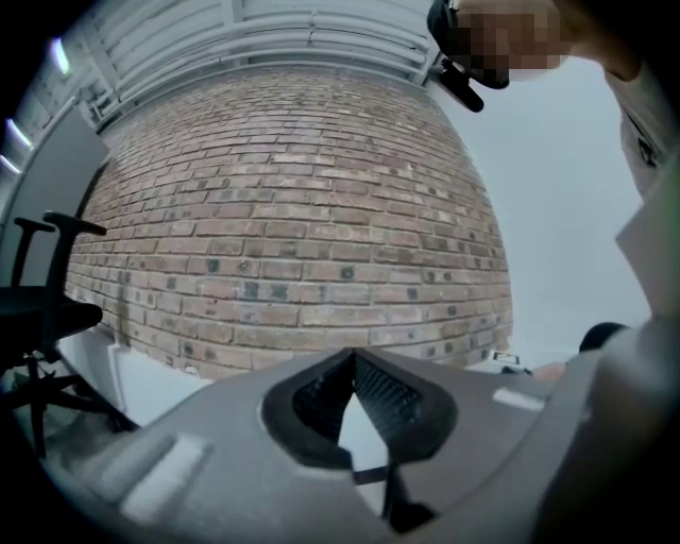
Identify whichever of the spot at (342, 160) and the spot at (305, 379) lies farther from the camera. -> the spot at (342, 160)
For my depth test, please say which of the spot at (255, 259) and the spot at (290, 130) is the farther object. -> the spot at (290, 130)
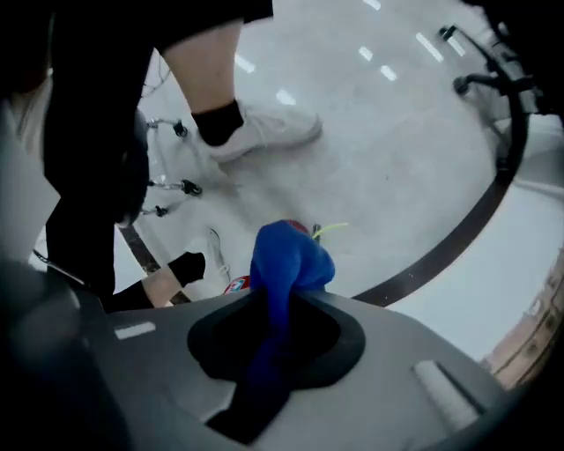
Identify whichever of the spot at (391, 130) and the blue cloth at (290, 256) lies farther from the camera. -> the spot at (391, 130)
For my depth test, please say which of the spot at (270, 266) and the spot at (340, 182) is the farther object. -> the spot at (340, 182)
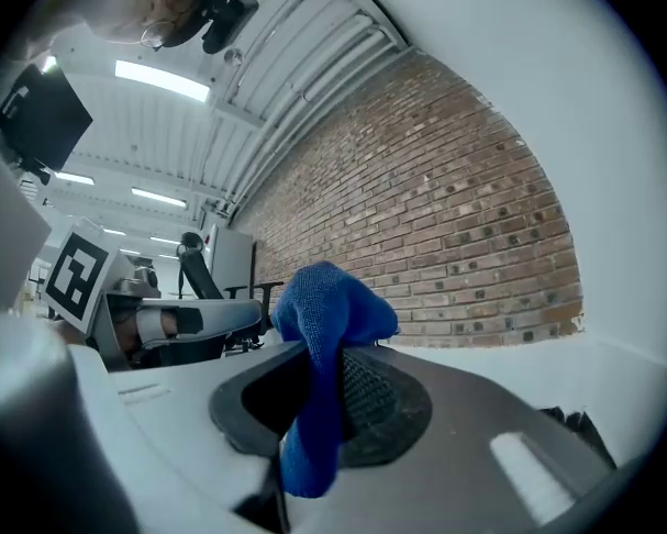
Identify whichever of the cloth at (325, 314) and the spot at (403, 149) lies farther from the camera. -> the spot at (403, 149)
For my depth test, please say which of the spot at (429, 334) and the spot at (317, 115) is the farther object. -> the spot at (317, 115)
